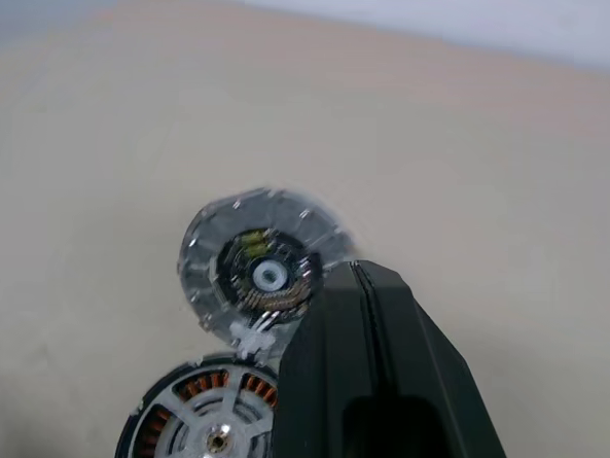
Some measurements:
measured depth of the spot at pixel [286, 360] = 0.069 meters
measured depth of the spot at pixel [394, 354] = 0.064 meters
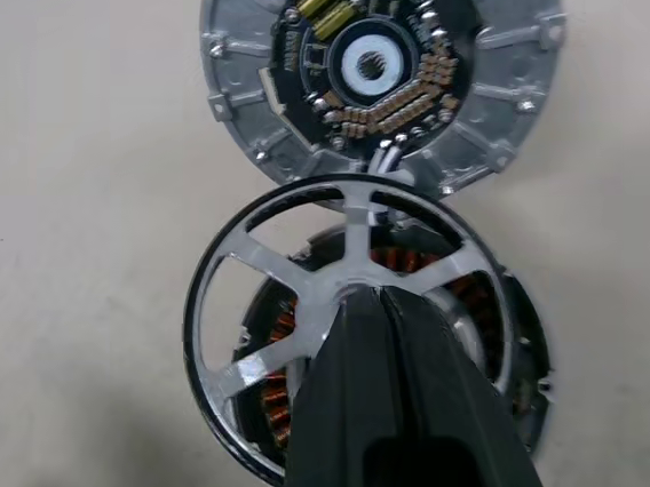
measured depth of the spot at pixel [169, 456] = 0.165 meters
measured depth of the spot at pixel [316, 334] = 0.101 meters
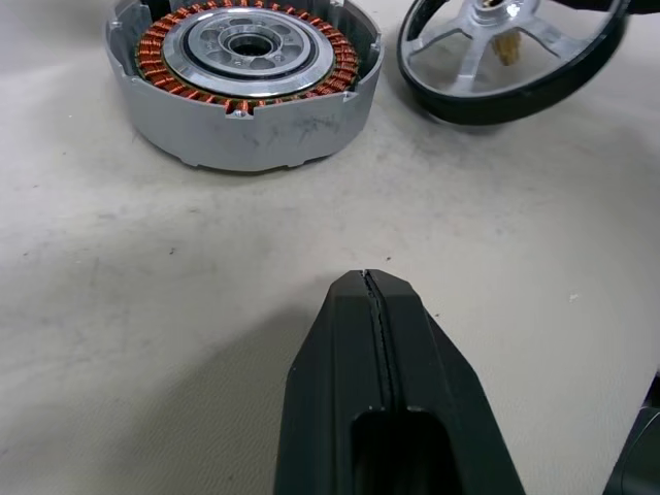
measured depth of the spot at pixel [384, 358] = 0.065 meters
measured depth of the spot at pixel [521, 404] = 0.099 meters
